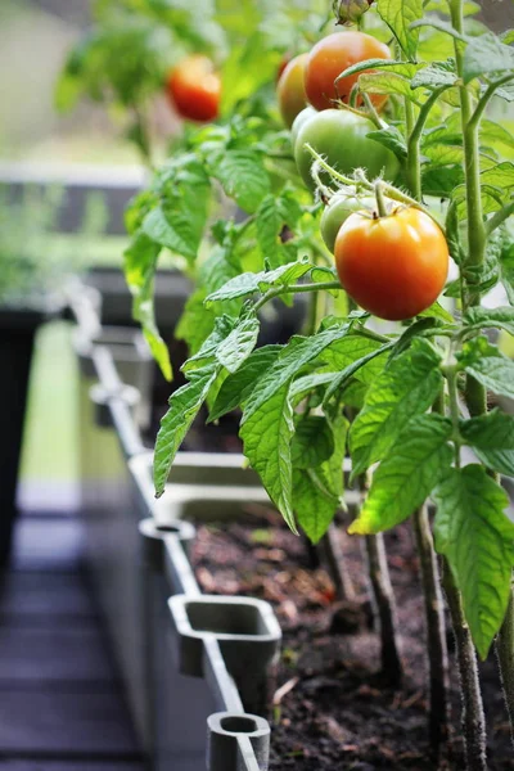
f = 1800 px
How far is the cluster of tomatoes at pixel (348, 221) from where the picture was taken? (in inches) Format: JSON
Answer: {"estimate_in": 38.4}
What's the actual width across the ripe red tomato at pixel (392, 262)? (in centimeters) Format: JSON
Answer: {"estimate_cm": 6.3}
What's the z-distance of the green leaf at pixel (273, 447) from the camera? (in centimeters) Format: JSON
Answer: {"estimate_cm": 103.2}
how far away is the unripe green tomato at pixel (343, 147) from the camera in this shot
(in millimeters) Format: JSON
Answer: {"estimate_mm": 1083}
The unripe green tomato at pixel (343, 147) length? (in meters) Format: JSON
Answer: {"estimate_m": 0.062}
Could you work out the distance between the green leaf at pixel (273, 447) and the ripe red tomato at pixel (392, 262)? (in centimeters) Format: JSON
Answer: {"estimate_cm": 14.3}
